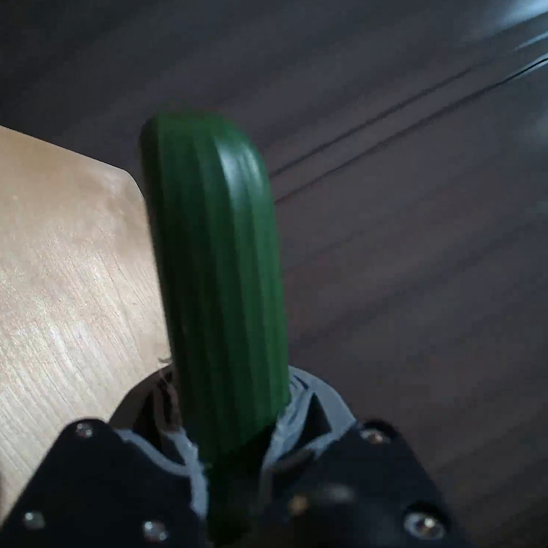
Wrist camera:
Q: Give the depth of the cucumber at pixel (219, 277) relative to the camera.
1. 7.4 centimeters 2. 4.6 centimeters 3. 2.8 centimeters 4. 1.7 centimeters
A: 1.
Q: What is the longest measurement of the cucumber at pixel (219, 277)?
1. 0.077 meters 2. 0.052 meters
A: 1.
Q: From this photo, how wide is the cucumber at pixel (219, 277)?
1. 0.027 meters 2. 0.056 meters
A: 1.
